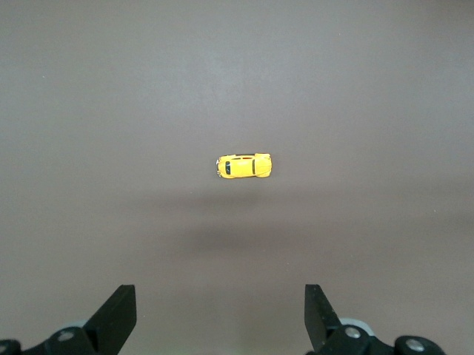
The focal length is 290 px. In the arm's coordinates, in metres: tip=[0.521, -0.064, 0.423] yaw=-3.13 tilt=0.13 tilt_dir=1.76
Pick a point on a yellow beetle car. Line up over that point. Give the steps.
Yellow beetle car: pixel (235, 166)
Where the gripper would land: (229, 168)
Gap right in the picture ≈ 0.013 m
Gap up in the picture ≈ 0.005 m
Picture right, in the arm's axes = (cos(yaw), sin(yaw)) = (cos(-3.13), sin(-3.13)) = (-1.000, -0.012)
Picture up, in the arm's axes = (-sin(yaw), cos(yaw)) = (0.012, -1.000)
Move = gap right · picture right + gap up · picture up = 0.013 · (-1.000, -0.012) + 0.005 · (0.012, -1.000) = (-0.013, -0.005) m
Goal = tip + move = (0.521, -0.064) + (-0.013, -0.005) = (0.508, -0.069) m
Distance to move = √((-0.013)² + (-0.005)²) = 0.014 m
Already lined up (within 0.02 m)? 0.014 < 0.02, so yes
